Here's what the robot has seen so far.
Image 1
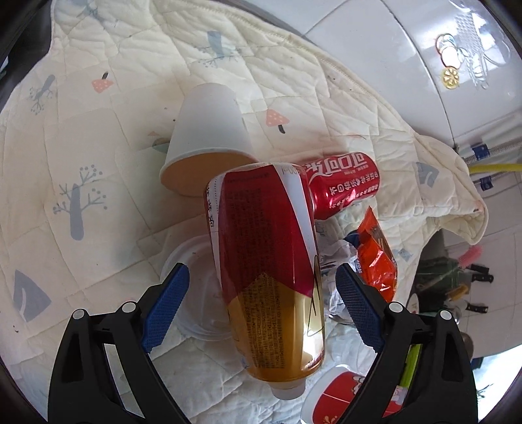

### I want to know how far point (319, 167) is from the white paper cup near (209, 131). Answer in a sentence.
Point (319, 167) and the white paper cup near (209, 131) are 4.6 inches apart.

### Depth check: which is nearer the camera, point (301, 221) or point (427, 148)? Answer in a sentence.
Of the two, point (301, 221) and point (427, 148), the one nearest the camera is point (301, 221).

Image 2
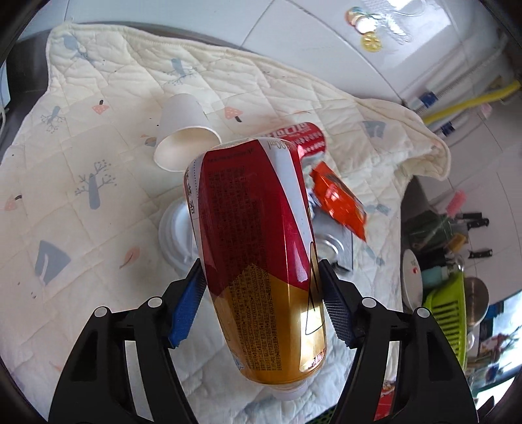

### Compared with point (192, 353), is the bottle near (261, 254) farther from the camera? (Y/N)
N

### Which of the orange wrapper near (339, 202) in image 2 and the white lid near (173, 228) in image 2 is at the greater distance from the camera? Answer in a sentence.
Of the orange wrapper near (339, 202) in image 2 and the white lid near (173, 228) in image 2, the one with the larger depth is the orange wrapper.

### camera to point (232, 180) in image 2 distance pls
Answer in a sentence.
The scene depth at point (232, 180) in image 2 is 3.5 inches.

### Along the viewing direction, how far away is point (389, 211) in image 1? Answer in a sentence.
The camera sees point (389, 211) in image 1 at a depth of 10.5 inches.

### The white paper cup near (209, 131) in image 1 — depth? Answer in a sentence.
In camera coordinates, the white paper cup near (209, 131) in image 1 has a depth of 4.7 inches.

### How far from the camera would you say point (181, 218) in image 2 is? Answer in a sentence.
From where the picture was taken, point (181, 218) in image 2 is about 7.5 inches away.

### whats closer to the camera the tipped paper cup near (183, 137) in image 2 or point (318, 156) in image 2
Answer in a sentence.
Of the tipped paper cup near (183, 137) in image 2 and point (318, 156) in image 2, nearest the camera position is the tipped paper cup near (183, 137) in image 2.

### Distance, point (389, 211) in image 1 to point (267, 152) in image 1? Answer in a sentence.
The estimated distance from point (267, 152) in image 1 to point (389, 211) in image 1 is 8.2 inches.

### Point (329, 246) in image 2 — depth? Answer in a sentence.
The estimated depth of point (329, 246) in image 2 from the camera is 8.9 inches.

